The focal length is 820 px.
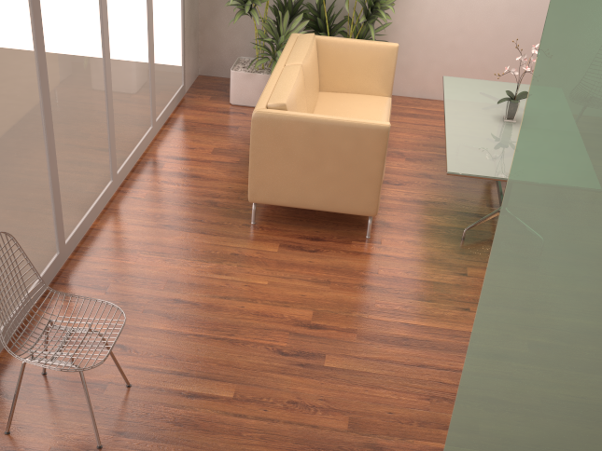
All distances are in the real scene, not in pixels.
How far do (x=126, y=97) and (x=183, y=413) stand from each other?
9.18ft

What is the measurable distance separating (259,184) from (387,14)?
2.41 metres

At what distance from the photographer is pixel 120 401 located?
3937 millimetres

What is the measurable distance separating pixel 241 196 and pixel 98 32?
1.49 meters

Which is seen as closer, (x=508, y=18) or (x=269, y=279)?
(x=269, y=279)

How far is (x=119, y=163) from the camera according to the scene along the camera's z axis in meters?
5.90

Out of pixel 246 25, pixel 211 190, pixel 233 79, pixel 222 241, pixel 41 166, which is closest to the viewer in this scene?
pixel 41 166

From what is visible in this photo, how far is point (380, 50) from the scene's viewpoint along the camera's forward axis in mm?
6694

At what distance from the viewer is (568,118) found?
290 centimetres

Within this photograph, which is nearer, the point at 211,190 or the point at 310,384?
the point at 310,384

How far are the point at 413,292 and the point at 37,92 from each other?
2.42 m

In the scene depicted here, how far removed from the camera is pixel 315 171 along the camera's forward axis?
5.38 metres

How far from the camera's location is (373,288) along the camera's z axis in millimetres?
5013

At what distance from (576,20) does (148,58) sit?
13.8 ft

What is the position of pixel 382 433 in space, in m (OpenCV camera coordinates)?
(0.39, 1.00, 3.88)

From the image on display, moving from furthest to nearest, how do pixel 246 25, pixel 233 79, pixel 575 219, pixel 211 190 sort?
pixel 246 25 → pixel 233 79 → pixel 211 190 → pixel 575 219

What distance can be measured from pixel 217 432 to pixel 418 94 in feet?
16.4

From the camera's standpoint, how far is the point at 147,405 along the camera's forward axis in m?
3.92

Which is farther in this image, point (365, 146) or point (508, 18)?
point (508, 18)

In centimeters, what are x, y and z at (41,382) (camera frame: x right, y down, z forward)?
(-130, 78, 402)

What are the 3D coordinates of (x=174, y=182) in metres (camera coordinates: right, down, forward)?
(-0.93, -0.32, 6.10)

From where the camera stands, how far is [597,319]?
128 inches

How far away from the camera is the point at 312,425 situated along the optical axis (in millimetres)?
3891
